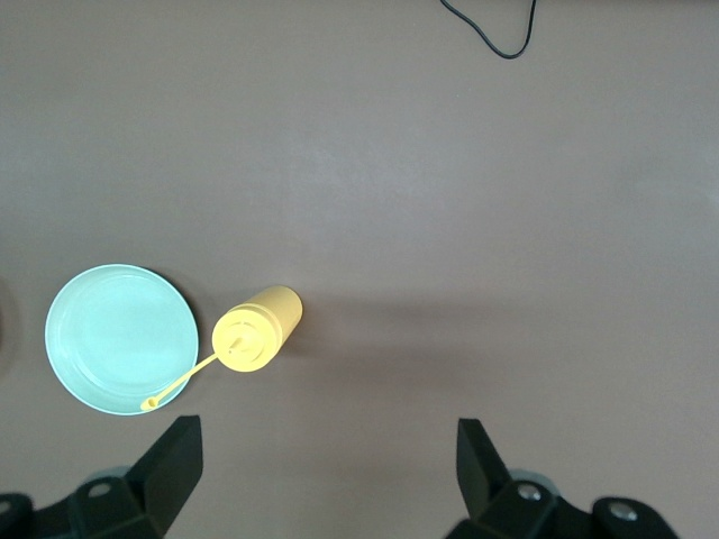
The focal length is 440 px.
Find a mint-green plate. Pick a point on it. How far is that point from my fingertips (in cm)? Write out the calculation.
Where the fingertips would meet: pixel (333, 429), depth ≈ 16.4 cm
Mint-green plate: pixel (120, 328), depth ≈ 57.2 cm
Forward = object depth − fingertip depth = 57.2 − 16.4 = 40.8 cm
Right of the fingertips ≈ -30.9 cm
Down from the fingertips ≈ 1.6 cm
Distance = √(forward² + right² + down²) = √(40.8² + (-30.9)² + 1.6²) = 51.2 cm
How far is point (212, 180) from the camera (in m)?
0.56
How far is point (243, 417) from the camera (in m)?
0.59
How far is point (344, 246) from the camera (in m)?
0.56
